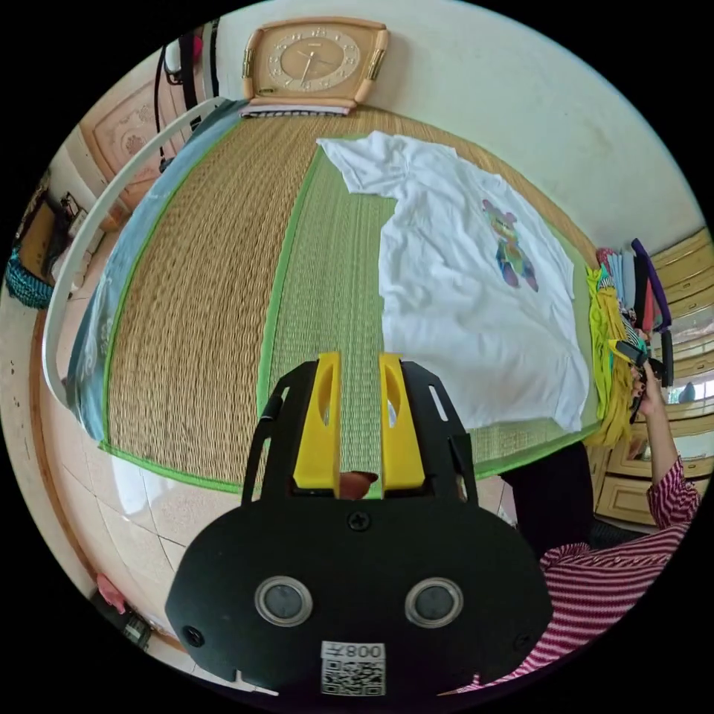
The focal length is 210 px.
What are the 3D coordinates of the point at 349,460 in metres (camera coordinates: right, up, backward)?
(-0.014, -0.120, -0.243)

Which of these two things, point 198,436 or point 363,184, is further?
point 363,184

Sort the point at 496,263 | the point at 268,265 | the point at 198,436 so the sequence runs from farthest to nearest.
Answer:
1. the point at 496,263
2. the point at 268,265
3. the point at 198,436

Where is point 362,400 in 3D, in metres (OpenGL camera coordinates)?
(0.003, -0.046, -0.261)

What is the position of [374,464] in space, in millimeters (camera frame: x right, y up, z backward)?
(18, -128, -247)

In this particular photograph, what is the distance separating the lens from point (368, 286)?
0.944 feet

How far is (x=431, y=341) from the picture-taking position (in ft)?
0.931

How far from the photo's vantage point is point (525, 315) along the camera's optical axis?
1.149 feet

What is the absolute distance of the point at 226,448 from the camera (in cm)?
21.6

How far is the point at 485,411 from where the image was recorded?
0.287 metres

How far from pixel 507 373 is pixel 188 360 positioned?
0.487 metres

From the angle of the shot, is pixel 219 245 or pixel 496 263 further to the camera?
pixel 496 263

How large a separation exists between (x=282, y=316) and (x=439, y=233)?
1.036ft

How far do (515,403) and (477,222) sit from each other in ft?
1.311

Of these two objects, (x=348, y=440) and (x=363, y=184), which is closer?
(x=348, y=440)

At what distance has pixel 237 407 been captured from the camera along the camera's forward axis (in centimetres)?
22.7

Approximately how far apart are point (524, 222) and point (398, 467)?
0.763 m

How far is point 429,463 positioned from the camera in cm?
6.6

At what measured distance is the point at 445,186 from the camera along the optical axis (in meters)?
0.366

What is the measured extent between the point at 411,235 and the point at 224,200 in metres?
0.341

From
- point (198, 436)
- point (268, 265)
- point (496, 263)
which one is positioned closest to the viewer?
point (198, 436)

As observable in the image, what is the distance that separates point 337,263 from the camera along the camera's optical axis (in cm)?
28.2

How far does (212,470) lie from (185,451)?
0.148 ft
